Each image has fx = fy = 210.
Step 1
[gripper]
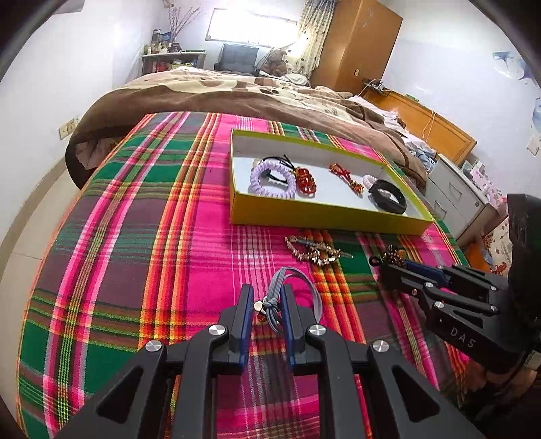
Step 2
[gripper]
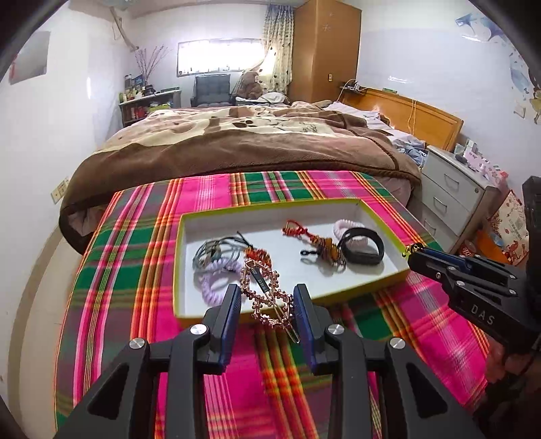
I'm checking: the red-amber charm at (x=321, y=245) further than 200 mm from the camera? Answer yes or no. Yes.
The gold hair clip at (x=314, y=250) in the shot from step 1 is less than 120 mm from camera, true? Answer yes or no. No.
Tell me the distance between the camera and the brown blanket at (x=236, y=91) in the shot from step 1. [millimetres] 715
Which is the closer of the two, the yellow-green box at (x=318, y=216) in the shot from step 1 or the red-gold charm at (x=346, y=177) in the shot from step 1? yellow-green box
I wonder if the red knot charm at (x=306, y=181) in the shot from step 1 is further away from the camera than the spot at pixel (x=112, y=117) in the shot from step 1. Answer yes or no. No.
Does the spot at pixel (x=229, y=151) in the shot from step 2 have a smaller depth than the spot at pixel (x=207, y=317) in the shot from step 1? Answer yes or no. No.
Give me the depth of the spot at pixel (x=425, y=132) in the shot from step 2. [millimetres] 1053
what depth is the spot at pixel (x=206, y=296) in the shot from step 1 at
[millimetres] 132
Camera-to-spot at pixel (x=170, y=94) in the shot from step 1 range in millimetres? 588
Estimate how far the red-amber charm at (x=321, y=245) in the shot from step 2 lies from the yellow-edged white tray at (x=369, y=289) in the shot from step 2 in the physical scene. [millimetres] 77
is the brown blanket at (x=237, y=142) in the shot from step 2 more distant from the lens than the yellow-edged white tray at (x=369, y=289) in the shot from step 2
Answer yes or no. Yes.
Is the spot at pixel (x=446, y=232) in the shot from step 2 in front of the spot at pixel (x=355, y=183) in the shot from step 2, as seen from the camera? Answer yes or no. No.
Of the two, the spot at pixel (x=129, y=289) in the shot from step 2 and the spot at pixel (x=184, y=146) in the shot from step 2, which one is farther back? spot at pixel (x=184, y=146) in the shot from step 2
